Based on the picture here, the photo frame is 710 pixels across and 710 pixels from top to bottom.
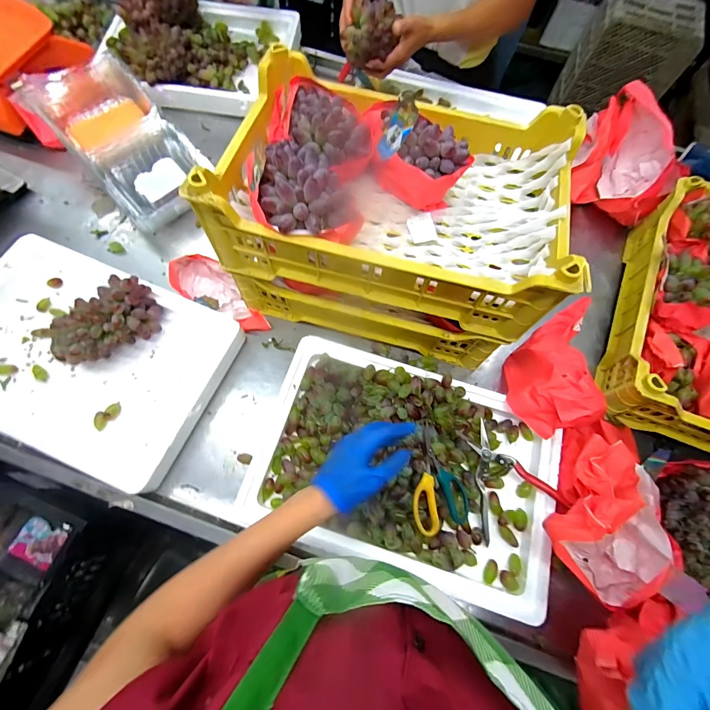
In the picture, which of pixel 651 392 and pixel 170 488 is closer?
pixel 651 392

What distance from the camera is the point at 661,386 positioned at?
0.456m

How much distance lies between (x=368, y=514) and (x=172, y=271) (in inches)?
20.59

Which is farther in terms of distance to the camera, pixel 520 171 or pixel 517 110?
pixel 517 110

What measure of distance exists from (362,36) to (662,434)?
0.870m

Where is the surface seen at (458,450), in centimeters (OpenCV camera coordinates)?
(16.6, 15.4, 52.9)

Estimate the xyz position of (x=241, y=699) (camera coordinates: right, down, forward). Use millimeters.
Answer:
(-52, 157, 150)

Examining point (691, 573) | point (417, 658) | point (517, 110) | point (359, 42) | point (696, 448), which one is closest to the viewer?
point (417, 658)

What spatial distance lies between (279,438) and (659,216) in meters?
0.783

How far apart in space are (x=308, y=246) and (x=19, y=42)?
95.4 centimetres

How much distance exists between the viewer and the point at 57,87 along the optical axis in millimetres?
750

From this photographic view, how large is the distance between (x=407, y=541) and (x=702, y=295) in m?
0.583

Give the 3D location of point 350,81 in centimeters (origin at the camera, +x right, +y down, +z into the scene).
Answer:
(-1.2, -70.6, 85.2)

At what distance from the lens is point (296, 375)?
545 mm

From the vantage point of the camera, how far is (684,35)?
120.2 cm

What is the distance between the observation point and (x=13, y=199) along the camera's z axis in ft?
2.266

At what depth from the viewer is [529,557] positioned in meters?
0.476

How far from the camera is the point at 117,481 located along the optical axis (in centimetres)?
48.6

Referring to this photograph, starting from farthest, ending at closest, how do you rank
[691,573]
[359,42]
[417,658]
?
[359,42]
[691,573]
[417,658]

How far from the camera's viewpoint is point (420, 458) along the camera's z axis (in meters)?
0.482

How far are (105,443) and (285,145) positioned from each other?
51.1cm

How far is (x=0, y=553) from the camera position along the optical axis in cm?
58.2

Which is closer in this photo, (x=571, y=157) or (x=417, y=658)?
(x=417, y=658)
